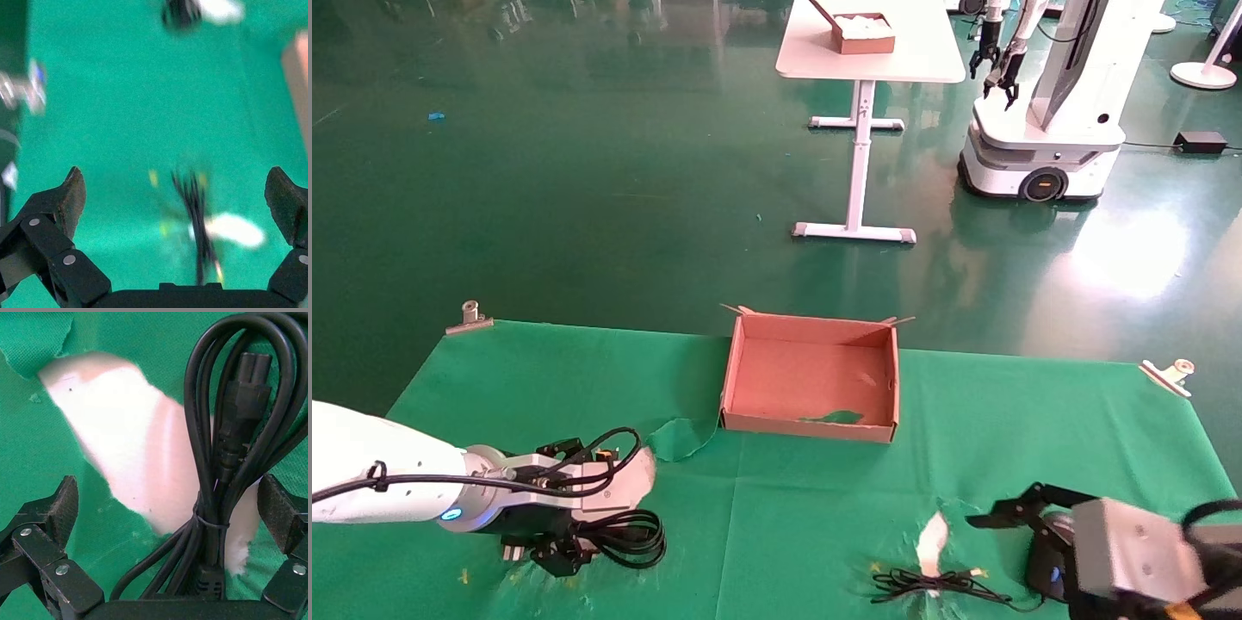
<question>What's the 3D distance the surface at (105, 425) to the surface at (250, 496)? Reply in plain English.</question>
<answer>It's about 0.102 m.</answer>
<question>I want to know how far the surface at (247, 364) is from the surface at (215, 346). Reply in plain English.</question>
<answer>0.019 m or so.</answer>
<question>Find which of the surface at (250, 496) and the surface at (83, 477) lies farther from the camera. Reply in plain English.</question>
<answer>The surface at (83, 477) is the more distant one.</answer>
